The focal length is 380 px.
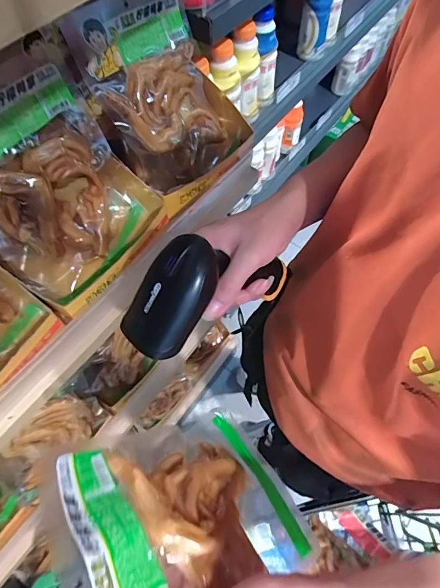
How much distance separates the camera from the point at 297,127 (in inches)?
42.51

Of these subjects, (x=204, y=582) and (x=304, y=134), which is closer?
(x=204, y=582)

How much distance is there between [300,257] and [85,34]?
0.338 meters

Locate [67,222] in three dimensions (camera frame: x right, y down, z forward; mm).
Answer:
(-180, -88, 450)

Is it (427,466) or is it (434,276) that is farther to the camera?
(427,466)

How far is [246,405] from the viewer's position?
1302 mm

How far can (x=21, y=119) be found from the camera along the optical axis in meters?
0.389

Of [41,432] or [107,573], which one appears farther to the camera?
[41,432]

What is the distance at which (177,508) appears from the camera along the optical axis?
1.135 feet

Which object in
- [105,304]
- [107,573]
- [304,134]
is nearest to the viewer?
[107,573]

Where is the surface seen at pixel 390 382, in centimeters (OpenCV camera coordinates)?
(13.7, 6.9, 30.6)

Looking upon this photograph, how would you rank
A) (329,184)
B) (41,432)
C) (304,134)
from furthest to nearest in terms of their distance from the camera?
(304,134) > (41,432) > (329,184)

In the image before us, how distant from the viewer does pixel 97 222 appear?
18.79 inches

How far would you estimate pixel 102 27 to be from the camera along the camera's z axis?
15.37 inches

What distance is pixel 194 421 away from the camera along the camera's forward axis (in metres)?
1.279

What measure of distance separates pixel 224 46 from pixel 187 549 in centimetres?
70.9

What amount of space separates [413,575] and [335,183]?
0.343 m

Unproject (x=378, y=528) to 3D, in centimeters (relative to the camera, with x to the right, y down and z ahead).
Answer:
(31.6, 45.7, 78.1)

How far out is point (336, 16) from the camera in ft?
2.863

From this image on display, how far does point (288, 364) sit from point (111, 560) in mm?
221

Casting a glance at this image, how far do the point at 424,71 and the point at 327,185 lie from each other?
0.167 meters

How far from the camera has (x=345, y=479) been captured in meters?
0.415

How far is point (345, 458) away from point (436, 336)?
9.00 inches
